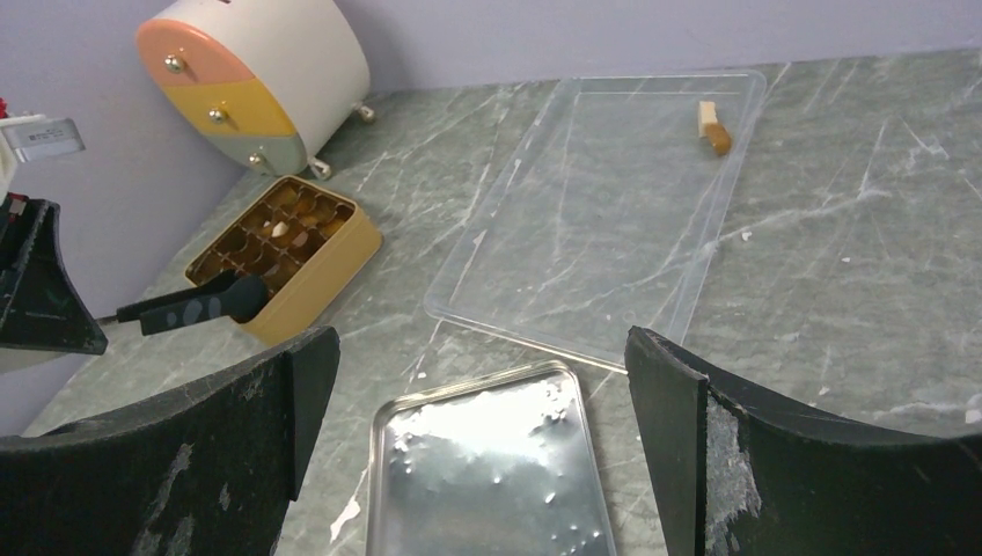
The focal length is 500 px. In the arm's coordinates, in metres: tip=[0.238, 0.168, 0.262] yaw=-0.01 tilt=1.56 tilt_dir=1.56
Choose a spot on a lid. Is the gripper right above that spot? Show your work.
Lid: at (591, 234)
Going straight down, the gripper lands at: (624, 533)
Error right in the picture: about 0.009 m (measured in the arm's xy plane; from this camera angle, the point appears left of the landing spot)
Error up in the picture: about 0.270 m
Picture right, in the arm's axes = (cos(yaw), sin(yaw)) = (cos(-0.01), sin(-0.01)) = (1.000, -0.010)
Picture up, in the arm's axes = (-sin(yaw), cos(yaw)) = (0.010, 1.000)
Move = error right * picture right + error up * picture up = 0.009 * (1.000, -0.010) + 0.270 * (0.010, 1.000) = (0.012, 0.270) m
New position = tip + move = (0.238, 0.168) + (0.012, 0.270) = (0.250, 0.438) m
Distance to move = sqrt(0.012^2 + 0.270^2) = 0.270 m
Lined up (within 0.02 m)? 0.270 >= 0.02, so no
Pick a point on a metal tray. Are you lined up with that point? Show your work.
Metal tray: at (485, 477)
Going straight down, the gripper lands at: (624, 533)
Error right in the picture: about -0.099 m
Error up in the picture: about 0.047 m
Picture right, in the arm's axes = (cos(yaw), sin(yaw)) = (cos(-0.01), sin(-0.01)) = (1.000, -0.010)
Picture up, in the arm's axes = (-sin(yaw), cos(yaw)) = (0.010, 1.000)
Move = error right * picture right + error up * picture up = -0.099 * (1.000, -0.010) + 0.047 * (0.010, 1.000) = (-0.099, 0.048) m
New position = tip + move = (0.238, 0.168) + (-0.099, 0.048) = (0.139, 0.216) m
Distance to move = sqrt((-0.099)^2 + 0.048^2) = 0.110 m
Lined up (within 0.02 m)? 0.110 >= 0.02, so no
